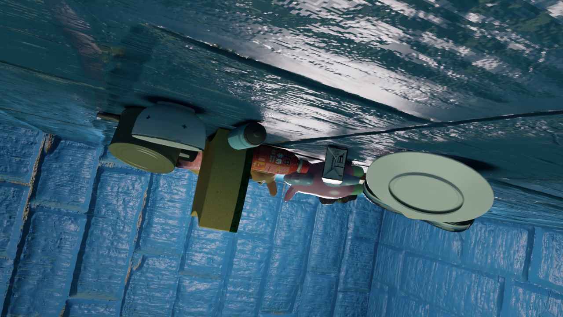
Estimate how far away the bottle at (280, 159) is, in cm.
92.5
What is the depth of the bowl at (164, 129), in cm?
63.6
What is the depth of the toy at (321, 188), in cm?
98.0
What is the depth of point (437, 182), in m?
0.684
